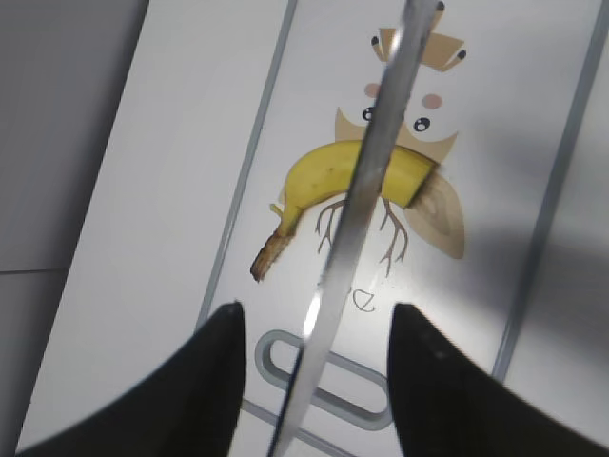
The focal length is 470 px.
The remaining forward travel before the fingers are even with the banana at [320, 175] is 22 cm.
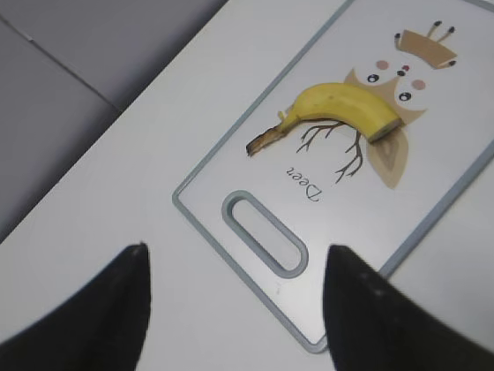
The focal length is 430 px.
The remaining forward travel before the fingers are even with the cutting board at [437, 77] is 33 cm.
